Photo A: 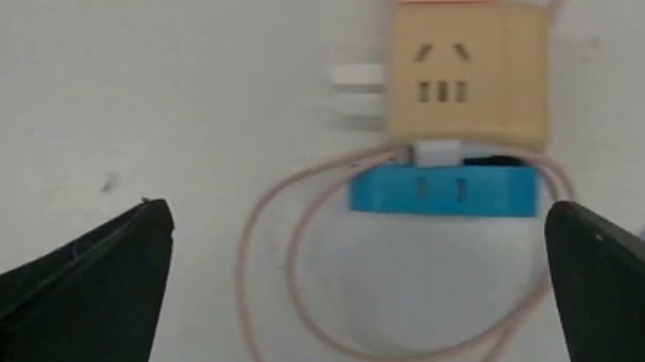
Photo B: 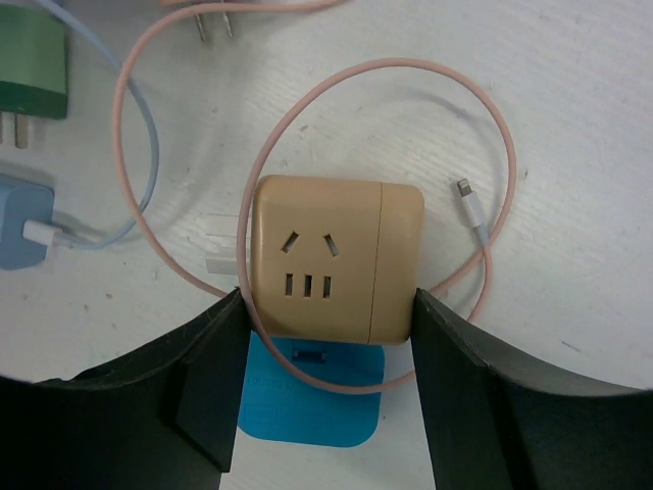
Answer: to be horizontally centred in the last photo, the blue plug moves right.
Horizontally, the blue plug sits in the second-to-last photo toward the right.
